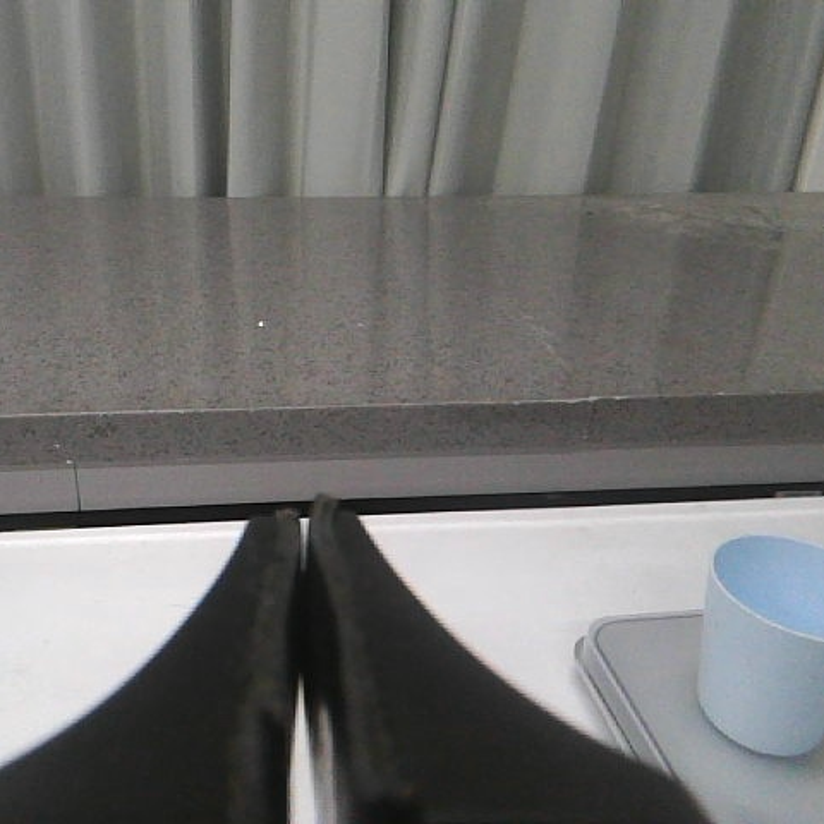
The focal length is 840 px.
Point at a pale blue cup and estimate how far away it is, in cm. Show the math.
Position in the image: (775, 627)
Edge pixels: (769, 755), (785, 537)
Span in pixels = √((785 − 769)² + (755 − 537)²) = 219 px
Real span ≈ 10.1 cm
Depth = focal length × real span / span in pixels = 840 × 10.1 / 219 = 38.7 cm
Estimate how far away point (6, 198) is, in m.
1.12
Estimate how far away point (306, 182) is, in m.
1.16
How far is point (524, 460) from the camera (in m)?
0.63
